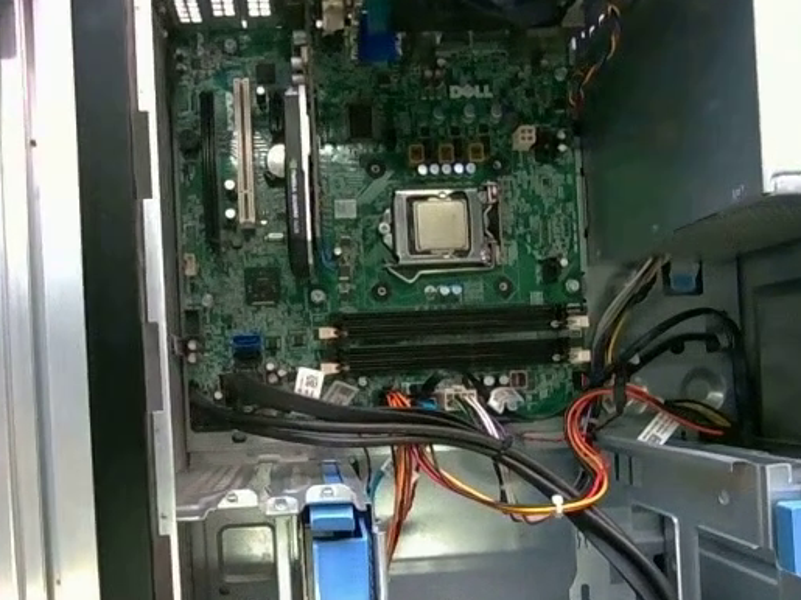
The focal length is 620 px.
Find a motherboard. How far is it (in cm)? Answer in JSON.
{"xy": [378, 205], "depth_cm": 37.8}
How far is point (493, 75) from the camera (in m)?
0.379
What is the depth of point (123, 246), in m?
0.215
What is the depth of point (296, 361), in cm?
37.3
